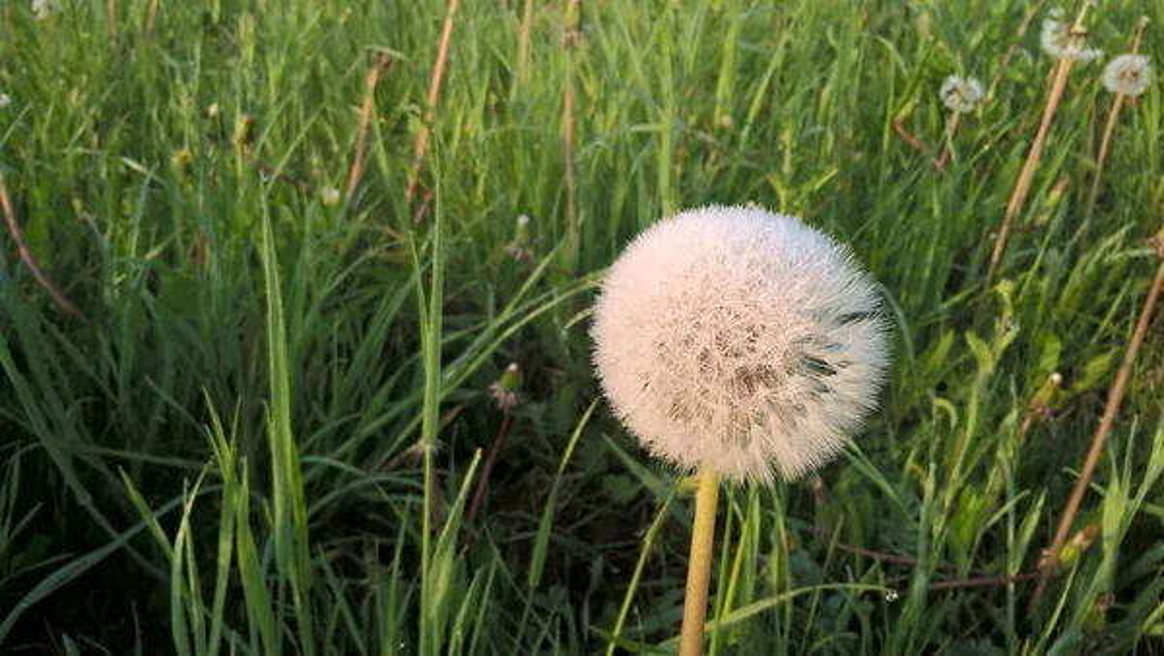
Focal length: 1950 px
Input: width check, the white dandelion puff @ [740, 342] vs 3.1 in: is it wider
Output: No.
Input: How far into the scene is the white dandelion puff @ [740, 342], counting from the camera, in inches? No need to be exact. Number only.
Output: 14
